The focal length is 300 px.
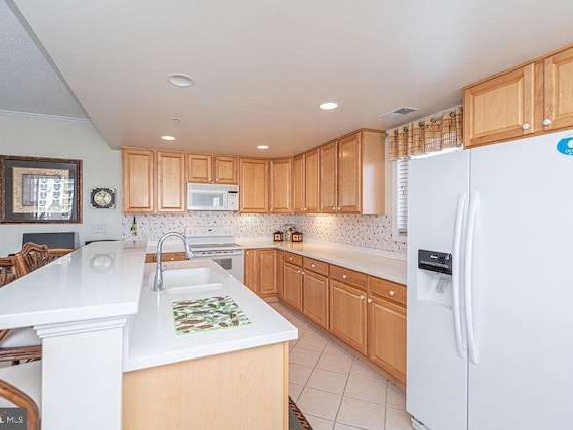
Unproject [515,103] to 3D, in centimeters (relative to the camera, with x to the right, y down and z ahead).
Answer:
(132, -65, 176)

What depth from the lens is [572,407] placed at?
1266 mm

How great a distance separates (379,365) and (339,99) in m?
2.15

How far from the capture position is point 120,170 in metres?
3.98

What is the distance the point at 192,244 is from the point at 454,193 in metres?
3.63

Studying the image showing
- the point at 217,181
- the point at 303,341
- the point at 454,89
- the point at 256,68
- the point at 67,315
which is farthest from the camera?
the point at 217,181

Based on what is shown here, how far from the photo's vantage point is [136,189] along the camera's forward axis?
392 centimetres

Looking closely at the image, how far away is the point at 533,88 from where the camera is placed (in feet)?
5.53

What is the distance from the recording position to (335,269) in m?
3.07

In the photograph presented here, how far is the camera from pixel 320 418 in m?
2.05

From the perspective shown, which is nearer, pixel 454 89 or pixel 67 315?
pixel 67 315

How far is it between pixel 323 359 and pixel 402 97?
239 centimetres

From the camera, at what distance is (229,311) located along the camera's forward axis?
58.5 inches

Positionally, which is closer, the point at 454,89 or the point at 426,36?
the point at 426,36

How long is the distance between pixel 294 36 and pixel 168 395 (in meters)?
1.63

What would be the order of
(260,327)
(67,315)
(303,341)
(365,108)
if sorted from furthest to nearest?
1. (303,341)
2. (365,108)
3. (260,327)
4. (67,315)

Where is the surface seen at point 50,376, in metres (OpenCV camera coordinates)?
(-0.68, 0.46, 0.84)

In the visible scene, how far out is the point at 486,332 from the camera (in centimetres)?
155

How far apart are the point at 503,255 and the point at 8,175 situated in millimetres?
4776

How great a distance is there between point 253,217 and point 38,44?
3.60 m

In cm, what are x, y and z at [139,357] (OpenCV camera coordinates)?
(-50, 49, 101)

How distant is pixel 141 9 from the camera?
1.24 m

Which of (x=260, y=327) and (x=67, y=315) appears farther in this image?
(x=260, y=327)
